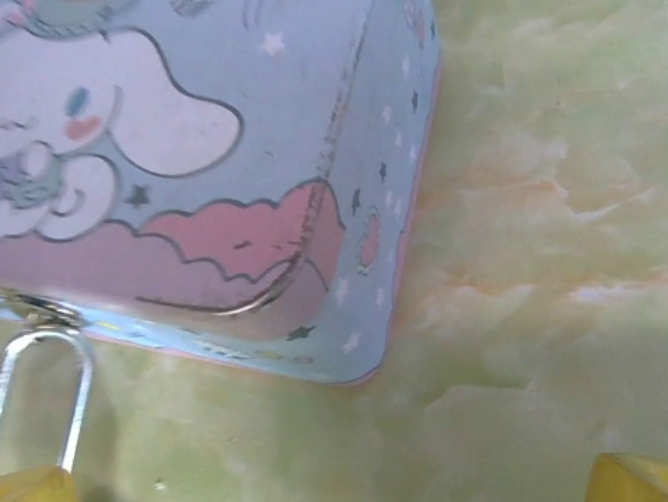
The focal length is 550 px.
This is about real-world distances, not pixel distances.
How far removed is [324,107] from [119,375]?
0.413 feet

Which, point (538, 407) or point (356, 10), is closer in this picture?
point (356, 10)

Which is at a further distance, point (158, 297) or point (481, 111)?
point (481, 111)

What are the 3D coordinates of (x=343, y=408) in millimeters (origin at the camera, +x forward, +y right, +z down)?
(154, 3, 45)

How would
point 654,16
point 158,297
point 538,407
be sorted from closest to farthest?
point 158,297 < point 538,407 < point 654,16

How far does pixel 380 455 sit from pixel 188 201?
87 millimetres

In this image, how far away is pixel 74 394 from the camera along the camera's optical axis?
0.601ft

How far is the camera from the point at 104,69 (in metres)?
0.129

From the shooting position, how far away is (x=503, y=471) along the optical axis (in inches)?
5.32

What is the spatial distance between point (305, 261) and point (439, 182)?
0.093 meters

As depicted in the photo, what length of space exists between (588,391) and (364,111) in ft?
0.294

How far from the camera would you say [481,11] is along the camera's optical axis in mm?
198

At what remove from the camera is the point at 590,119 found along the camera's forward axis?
16.8cm

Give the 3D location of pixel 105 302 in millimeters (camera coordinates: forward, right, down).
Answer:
(102, -43, 10)

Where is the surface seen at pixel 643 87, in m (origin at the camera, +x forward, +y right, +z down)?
(0.167, 0.093, -0.049)

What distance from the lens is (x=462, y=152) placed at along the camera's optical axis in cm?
17.6

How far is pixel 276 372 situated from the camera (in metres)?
0.158

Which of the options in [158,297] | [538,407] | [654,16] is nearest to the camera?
[158,297]

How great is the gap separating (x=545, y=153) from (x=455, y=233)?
0.037 metres

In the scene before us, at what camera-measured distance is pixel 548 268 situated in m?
0.153

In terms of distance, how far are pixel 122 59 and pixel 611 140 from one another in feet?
0.448

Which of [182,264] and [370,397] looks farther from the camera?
[370,397]

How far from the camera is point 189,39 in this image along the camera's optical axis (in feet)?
0.403
